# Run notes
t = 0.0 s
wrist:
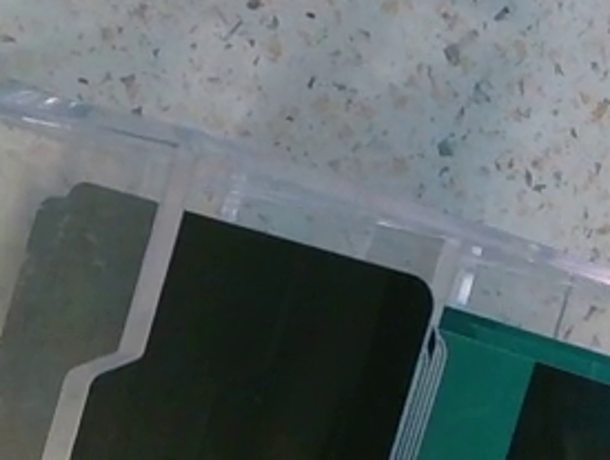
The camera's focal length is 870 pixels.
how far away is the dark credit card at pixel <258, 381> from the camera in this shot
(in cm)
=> Around 9.2 centimetres
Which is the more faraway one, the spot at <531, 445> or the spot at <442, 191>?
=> The spot at <442, 191>
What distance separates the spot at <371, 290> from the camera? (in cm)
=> Around 9.3 centimetres
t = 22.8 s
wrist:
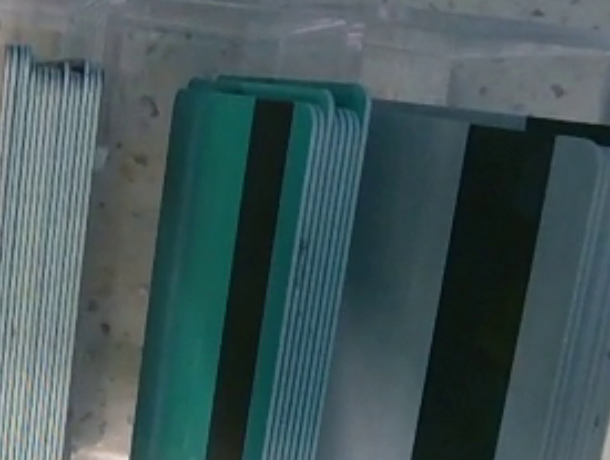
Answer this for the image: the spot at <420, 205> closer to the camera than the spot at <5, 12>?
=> Yes
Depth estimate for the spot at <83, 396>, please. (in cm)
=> Around 18.0 centimetres
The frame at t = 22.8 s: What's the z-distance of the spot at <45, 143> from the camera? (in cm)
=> Around 11.8 centimetres
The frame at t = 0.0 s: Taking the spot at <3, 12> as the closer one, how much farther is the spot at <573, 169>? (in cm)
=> Around 6.8 centimetres
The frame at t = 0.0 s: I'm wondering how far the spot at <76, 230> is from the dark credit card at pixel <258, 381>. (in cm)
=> Around 4.9 centimetres
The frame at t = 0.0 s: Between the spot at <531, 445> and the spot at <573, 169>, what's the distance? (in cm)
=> Around 9.1 centimetres
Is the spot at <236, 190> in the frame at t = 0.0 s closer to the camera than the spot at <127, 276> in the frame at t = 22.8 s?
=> Yes
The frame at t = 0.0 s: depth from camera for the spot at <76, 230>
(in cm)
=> Around 12.9 centimetres
